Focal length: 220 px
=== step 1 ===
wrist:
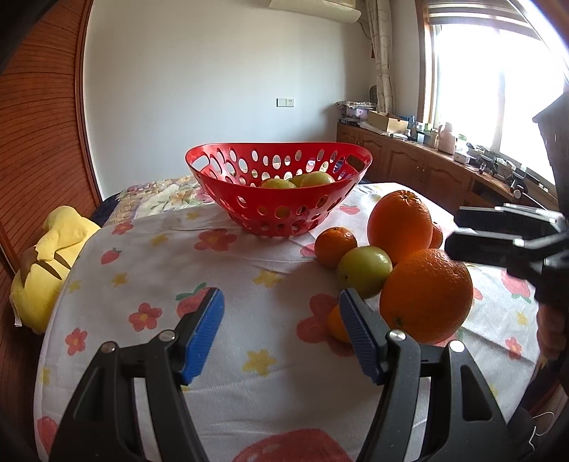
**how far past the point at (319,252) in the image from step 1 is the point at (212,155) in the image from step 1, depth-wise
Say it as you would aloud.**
nine centimetres

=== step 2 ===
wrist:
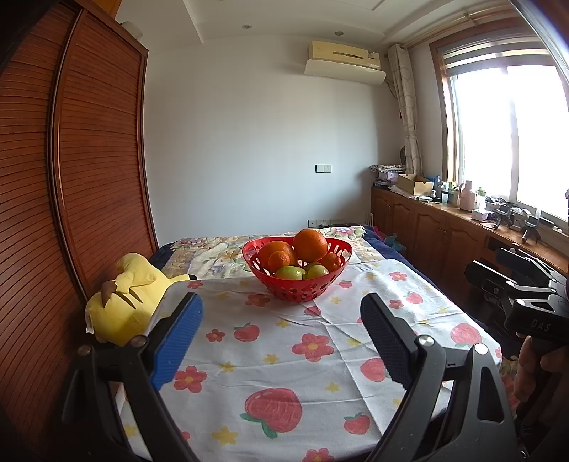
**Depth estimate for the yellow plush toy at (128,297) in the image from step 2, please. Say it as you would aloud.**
fifty-four centimetres

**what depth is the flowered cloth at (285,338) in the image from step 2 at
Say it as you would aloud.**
thirty-six centimetres

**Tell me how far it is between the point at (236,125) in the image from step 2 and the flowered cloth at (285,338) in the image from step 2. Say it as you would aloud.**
two hundred six centimetres

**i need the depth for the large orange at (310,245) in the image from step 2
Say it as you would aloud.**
fifty-one centimetres

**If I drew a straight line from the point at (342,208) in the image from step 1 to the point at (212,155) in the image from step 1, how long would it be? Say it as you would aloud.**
twenty-three centimetres

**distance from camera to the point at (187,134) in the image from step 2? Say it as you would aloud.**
one hundred eighty-seven centimetres

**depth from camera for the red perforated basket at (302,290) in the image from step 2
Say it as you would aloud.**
forty-one centimetres

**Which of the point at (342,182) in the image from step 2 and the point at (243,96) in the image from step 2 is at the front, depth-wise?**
the point at (243,96) in the image from step 2

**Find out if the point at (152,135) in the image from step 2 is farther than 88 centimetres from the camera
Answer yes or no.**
yes

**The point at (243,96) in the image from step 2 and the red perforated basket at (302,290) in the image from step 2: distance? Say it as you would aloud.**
two hundred eight centimetres

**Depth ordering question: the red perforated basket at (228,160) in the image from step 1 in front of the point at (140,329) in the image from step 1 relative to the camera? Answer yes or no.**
no

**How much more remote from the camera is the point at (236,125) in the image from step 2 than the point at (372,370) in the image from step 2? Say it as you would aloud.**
one hundred sixty-four centimetres

